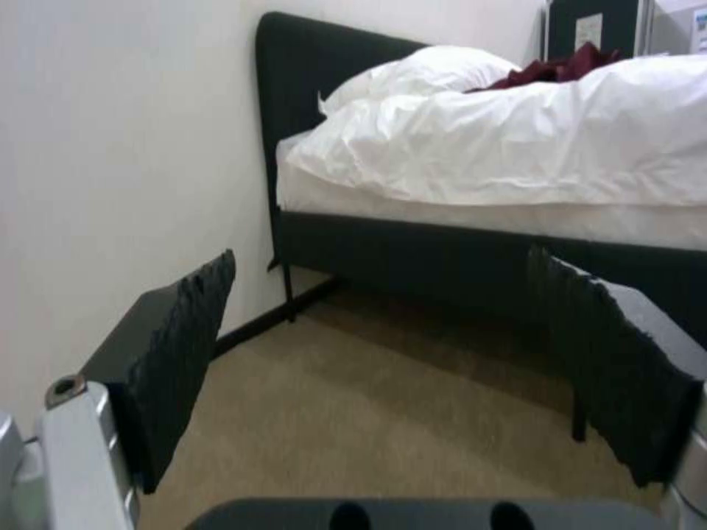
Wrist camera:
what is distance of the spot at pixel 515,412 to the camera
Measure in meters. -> Approximately 0.846 m.
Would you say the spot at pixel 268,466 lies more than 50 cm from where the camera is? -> yes
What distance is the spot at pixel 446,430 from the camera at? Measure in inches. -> It's roughly 32.6 in from the lens.
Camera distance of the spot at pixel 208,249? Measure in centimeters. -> The spot at pixel 208,249 sits about 117.0 cm away.
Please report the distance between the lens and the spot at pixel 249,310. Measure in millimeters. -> Roughly 1304 mm.
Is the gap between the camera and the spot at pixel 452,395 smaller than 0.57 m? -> no
